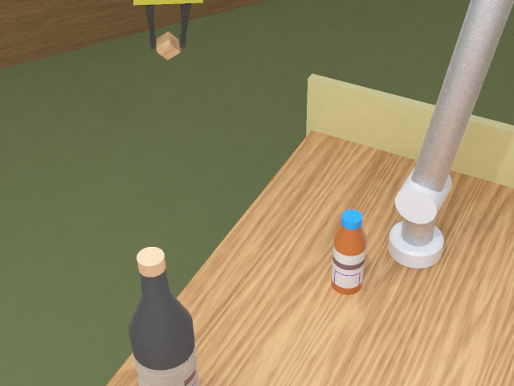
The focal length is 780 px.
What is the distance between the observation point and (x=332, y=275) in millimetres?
1196

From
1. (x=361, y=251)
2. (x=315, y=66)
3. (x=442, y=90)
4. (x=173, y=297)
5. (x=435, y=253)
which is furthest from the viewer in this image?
(x=315, y=66)

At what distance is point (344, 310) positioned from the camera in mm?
1176

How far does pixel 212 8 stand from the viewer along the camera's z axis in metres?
3.57

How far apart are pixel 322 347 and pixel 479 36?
1.582 feet

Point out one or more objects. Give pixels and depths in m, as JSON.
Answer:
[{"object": "cube", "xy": [168, 46], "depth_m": 1.261}]

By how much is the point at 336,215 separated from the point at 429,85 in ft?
6.22

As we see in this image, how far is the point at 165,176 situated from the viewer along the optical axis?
268.2cm

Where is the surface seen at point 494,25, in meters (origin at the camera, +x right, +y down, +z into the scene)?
(0.292, -0.206, 0.954)

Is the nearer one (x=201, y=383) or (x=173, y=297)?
(x=173, y=297)

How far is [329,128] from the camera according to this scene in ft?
4.95

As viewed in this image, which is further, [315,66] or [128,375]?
[315,66]

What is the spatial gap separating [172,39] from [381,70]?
2039 millimetres

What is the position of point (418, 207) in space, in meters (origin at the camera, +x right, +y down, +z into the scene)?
(0.243, 0.021, 1.163)

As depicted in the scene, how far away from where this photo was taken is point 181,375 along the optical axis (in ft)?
3.06

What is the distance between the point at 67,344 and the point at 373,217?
1.14 metres

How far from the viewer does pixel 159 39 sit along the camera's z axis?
1276mm

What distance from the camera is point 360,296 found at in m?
1.20
